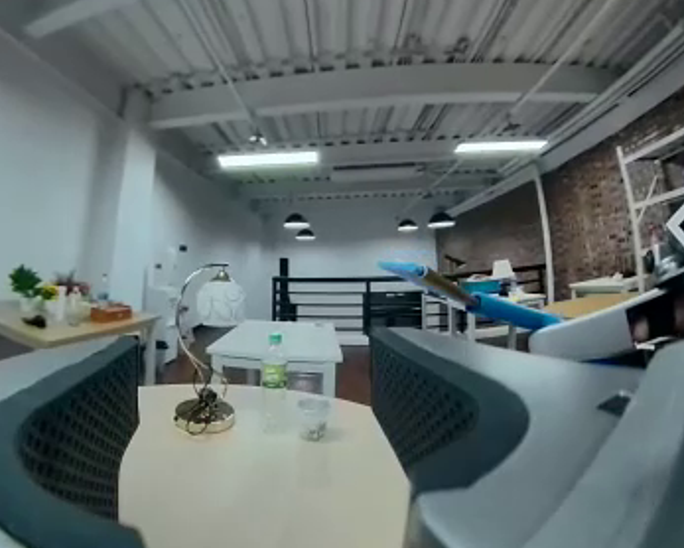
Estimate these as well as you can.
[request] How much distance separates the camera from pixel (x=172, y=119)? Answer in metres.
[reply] ~2.42 meters
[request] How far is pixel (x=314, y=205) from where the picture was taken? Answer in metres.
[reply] ~5.79 meters
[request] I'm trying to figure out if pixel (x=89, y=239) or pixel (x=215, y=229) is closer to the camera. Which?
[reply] pixel (x=89, y=239)
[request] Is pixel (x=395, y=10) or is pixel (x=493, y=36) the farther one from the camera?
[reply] pixel (x=493, y=36)
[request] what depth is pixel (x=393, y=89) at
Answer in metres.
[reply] ~2.47 meters
